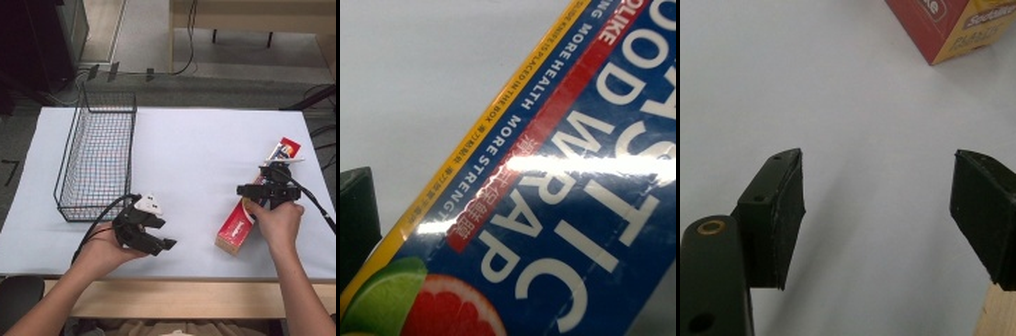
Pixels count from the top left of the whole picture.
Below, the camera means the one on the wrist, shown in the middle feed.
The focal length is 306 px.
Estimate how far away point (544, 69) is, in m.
0.072
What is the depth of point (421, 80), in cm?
13.7
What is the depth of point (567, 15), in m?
0.074
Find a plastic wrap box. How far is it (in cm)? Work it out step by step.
Location: (606, 175)
Endpoints: (489, 107), (675, 255)
Size in pixels = √((675 − 489)² + (255 − 107)²) = 238 px
Real size ≈ 5.1 cm
Distance = focal length × real size ÷ size in pixels = 306 × 5.1 ÷ 238 = 6.6 cm
